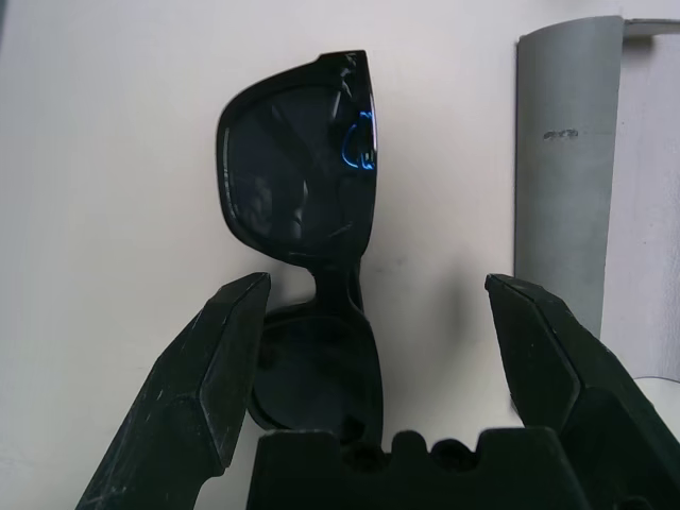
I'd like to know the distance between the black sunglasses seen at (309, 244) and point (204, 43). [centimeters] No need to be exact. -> 7
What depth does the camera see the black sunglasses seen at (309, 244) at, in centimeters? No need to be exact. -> 13
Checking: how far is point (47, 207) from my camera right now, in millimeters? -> 131
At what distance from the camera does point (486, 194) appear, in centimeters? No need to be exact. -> 16
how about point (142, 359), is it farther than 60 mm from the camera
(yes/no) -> Yes.
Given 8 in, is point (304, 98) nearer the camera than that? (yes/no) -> Yes.
